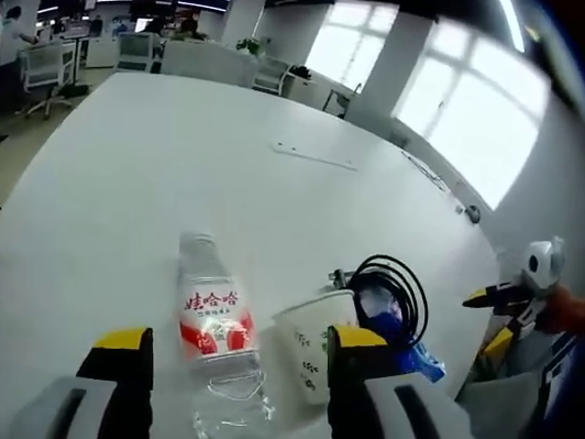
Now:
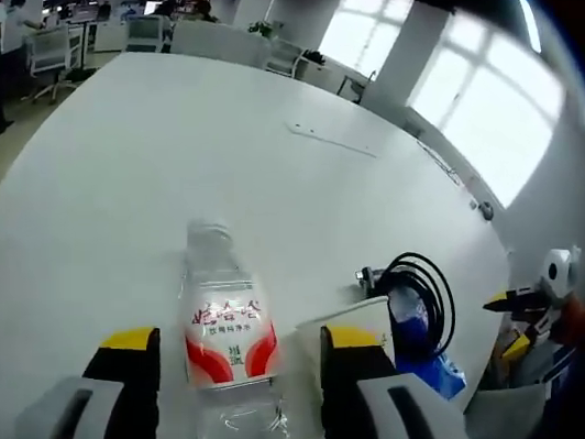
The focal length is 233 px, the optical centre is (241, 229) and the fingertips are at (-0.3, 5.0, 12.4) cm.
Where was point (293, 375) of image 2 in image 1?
[272, 361]
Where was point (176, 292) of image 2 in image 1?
[169, 296]
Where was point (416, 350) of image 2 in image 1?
[392, 342]
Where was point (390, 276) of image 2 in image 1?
[361, 277]
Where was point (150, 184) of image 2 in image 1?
[145, 200]
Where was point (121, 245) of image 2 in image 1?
[120, 256]
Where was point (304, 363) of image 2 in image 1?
[282, 350]
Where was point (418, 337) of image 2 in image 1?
[391, 330]
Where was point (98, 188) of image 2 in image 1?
[99, 204]
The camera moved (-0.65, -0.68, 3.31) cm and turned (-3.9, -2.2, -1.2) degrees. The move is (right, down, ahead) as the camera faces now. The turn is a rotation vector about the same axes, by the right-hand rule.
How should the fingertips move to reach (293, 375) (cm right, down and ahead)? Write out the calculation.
Match in image 1: (272, 361)
Lens distortion: too large to triangulate
Depth by eye ≈ 14.4 cm
Right of the camera ≈ 3.8 cm
Down from the camera ≈ 10.8 cm
Offset = (right, down, depth) - fingertips = (3.8, 10.8, 14.4) - (-0.3, 5.0, 12.4) = (4.1, 5.8, 2.0) cm
If I closed now, would that point be between the fingertips? no
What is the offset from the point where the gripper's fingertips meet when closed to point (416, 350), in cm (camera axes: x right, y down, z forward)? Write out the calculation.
Match in image 1: (392, 342)
Lens distortion: too large to triangulate
Depth by eye ≈ 14.4 cm
Right of the camera ≈ 15.9 cm
Down from the camera ≈ 11.0 cm
Offset = (right, down, depth) - fingertips = (15.9, 11.0, 14.4) - (-0.3, 5.0, 12.4) = (16.2, 6.0, 2.0) cm
If I closed now, would that point be between the fingertips? no
